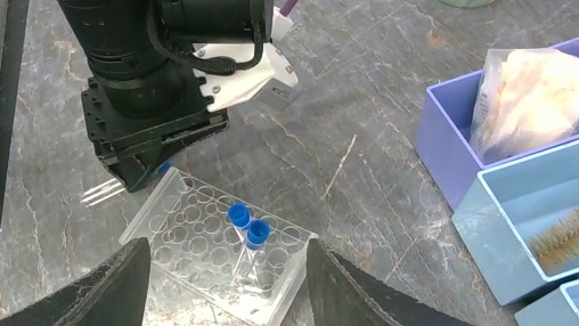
Along the camera's viewing axis, the blue cap @ column 239, row 217 is 276 mm out.
In the left-right direction, the blue cap @ column 239, row 217 is displaced from the claw by 6 mm right.
